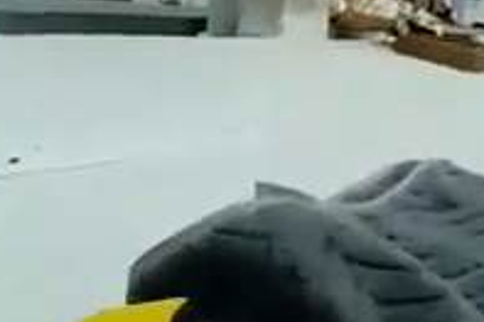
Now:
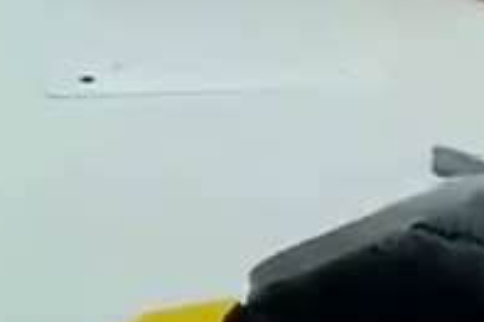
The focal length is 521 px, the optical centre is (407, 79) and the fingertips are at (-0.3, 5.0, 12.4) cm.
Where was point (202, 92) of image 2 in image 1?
[109, 160]
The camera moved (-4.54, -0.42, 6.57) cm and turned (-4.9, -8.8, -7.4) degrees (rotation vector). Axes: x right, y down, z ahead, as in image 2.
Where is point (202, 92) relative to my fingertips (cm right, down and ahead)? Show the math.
Same point in image 1: (109, 160)
Lens distortion: too large to triangulate
Depth by eye ≈ 34.4 cm
Right of the camera ≈ -14.3 cm
Down from the camera ≈ 0.9 cm
From the fingertips = (right, down, depth) − fingertips = (-14.3, 0.9, 34.4) − (-0.3, 5.0, 12.4) = (-14.0, -4.1, 22.0) cm
Would the fingertips close on that exact spot? no
